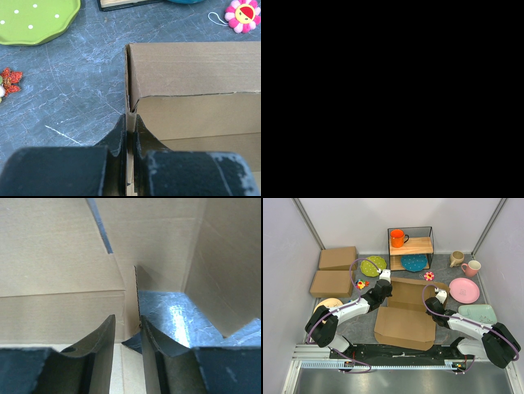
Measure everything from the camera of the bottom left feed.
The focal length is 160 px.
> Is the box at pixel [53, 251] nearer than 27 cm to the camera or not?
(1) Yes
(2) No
1
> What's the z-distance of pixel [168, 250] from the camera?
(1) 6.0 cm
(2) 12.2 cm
2
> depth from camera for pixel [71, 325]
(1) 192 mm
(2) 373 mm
1
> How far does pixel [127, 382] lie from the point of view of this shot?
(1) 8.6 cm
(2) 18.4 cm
2
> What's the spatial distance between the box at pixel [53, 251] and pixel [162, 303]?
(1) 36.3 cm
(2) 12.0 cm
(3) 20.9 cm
2
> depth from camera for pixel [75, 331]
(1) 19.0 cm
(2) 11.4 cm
1
